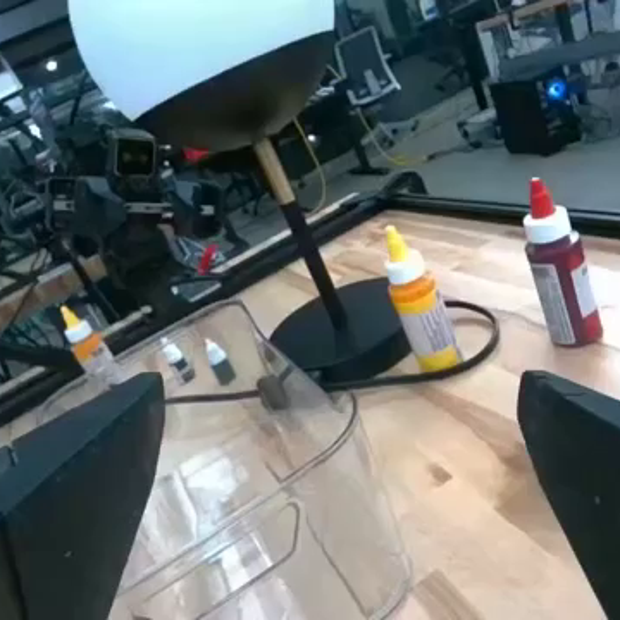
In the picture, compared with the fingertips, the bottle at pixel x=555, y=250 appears higher.
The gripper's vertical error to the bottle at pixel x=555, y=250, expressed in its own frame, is 34 mm down.
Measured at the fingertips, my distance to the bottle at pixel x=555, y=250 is 296 mm.
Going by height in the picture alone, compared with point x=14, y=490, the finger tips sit higher.
